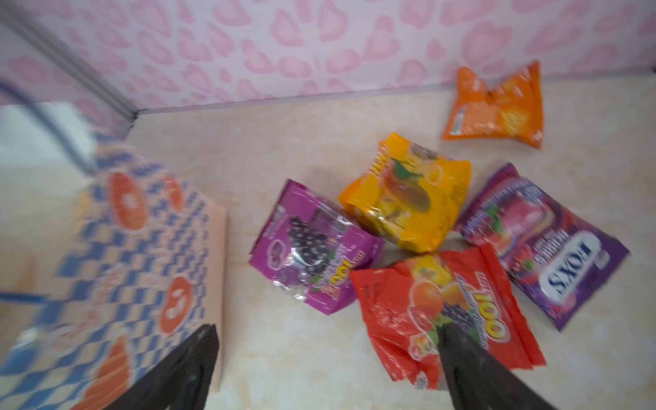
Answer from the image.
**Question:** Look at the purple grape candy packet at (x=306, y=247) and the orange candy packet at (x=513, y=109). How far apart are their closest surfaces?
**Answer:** 20.6 cm

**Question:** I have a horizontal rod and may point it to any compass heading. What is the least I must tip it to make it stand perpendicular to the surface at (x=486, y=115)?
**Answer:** 66°

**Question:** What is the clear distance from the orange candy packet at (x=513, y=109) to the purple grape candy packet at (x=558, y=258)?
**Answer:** 4.1 cm

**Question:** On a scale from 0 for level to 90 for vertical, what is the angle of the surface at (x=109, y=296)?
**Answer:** 80°

